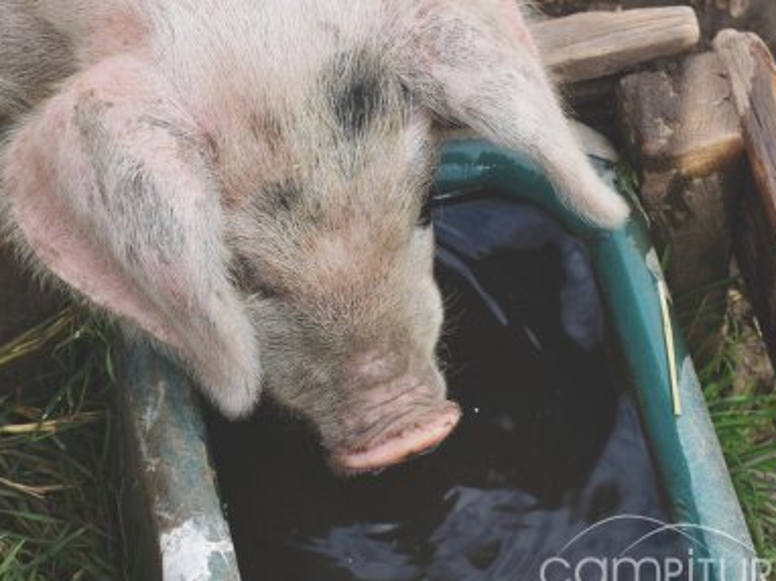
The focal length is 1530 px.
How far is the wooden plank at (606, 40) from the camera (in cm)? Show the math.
Endpoints: (541, 54), (699, 23)
Physical span ≈ 32.3 cm
Apparent span = √((699 - 541)² + (54 - 23)²) = 161 px
Depth = focal length · physical span / apparent span = 1530 · 32.3 / 161 = 307.0 cm
